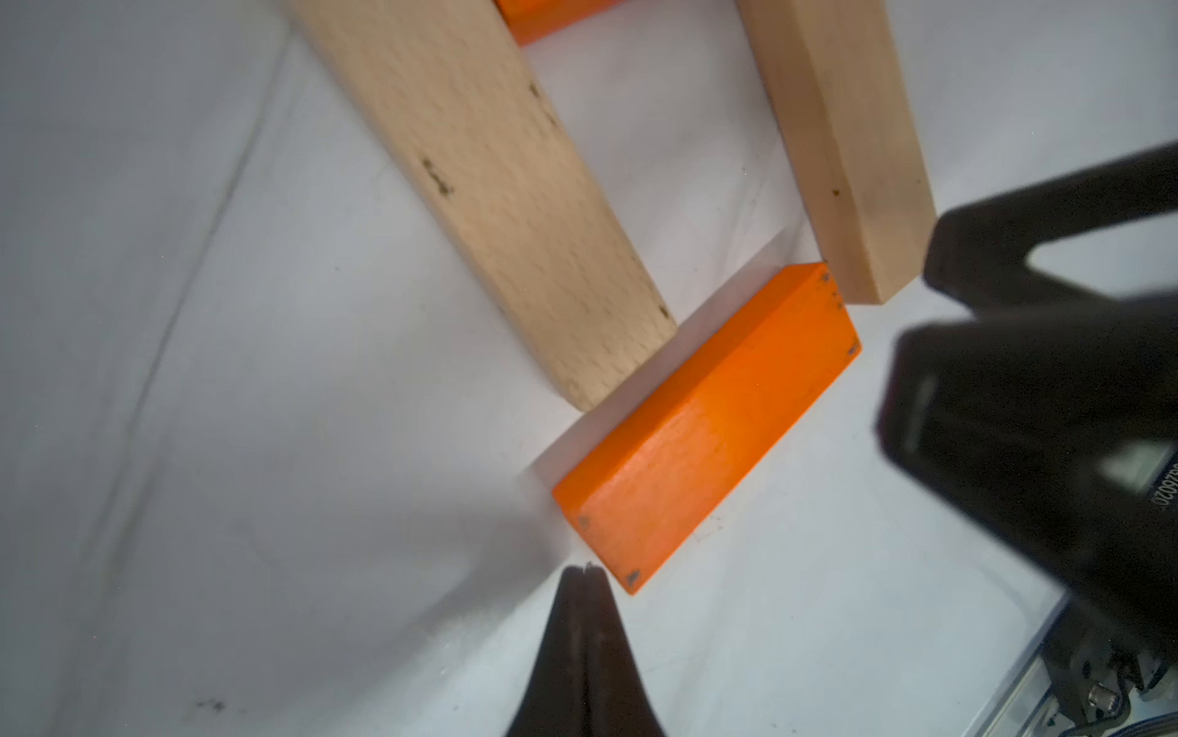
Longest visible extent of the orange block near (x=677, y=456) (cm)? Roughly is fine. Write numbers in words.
Nine centimetres
